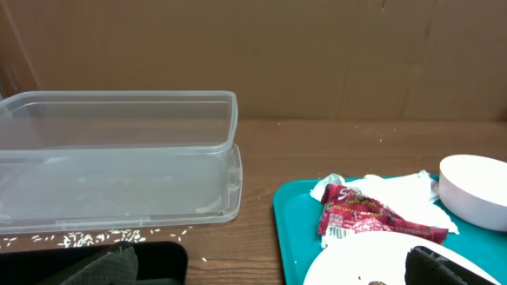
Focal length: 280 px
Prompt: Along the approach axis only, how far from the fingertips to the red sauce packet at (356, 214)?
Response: About 18.6cm.

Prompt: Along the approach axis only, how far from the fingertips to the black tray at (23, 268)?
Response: About 10.9cm.

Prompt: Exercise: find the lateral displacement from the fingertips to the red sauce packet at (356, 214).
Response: Just about 9.3cm to the right.

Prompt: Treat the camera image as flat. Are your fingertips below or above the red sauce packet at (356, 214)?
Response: The fingertips appear below the red sauce packet at (356, 214) in the camera image.

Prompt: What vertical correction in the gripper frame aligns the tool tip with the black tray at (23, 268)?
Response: Move the gripper 12.7cm down.

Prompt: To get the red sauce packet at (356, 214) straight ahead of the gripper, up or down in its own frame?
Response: Go down.

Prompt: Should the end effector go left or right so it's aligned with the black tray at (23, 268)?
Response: Hmm, left.

